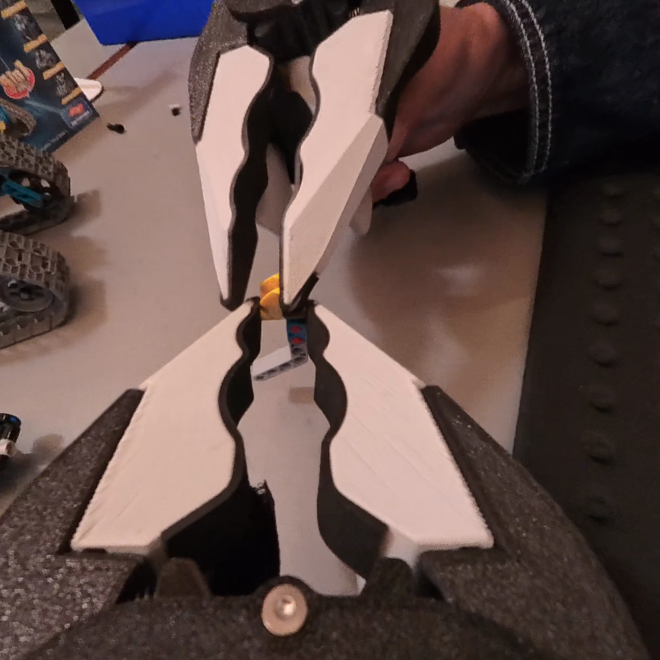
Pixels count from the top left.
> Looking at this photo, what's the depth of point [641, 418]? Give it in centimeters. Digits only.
16.8
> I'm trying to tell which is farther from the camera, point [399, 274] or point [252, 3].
point [399, 274]
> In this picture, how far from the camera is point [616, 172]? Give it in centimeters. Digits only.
25.1
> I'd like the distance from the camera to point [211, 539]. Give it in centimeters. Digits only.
6.6
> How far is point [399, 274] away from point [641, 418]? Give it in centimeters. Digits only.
13.0
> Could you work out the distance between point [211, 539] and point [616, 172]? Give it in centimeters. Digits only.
28.4
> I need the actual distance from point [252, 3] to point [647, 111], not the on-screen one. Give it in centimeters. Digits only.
19.8
